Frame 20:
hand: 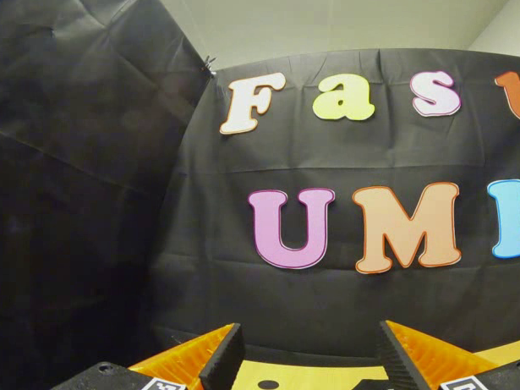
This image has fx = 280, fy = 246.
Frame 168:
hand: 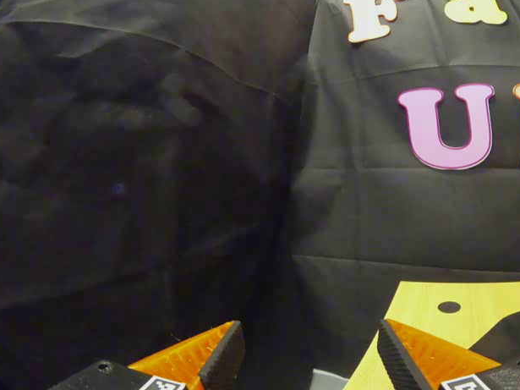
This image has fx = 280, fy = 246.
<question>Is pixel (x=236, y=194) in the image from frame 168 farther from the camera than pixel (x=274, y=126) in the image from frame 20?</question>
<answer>no</answer>
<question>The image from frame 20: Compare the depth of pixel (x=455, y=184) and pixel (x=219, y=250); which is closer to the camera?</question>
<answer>pixel (x=455, y=184)</answer>
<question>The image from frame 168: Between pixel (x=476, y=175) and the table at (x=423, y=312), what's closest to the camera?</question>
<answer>the table at (x=423, y=312)</answer>
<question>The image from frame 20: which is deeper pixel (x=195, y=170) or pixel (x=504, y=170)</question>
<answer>pixel (x=195, y=170)</answer>
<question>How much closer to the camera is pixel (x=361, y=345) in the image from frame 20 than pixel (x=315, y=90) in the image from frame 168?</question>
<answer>29.1 cm</answer>
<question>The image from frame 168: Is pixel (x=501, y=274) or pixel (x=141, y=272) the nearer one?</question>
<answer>pixel (x=141, y=272)</answer>
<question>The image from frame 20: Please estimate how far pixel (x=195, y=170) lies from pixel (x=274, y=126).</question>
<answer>37.9 cm</answer>
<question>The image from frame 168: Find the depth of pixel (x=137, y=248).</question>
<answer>36.0 cm</answer>
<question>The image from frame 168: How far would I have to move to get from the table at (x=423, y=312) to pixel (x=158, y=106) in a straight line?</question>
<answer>65.0 cm</answer>
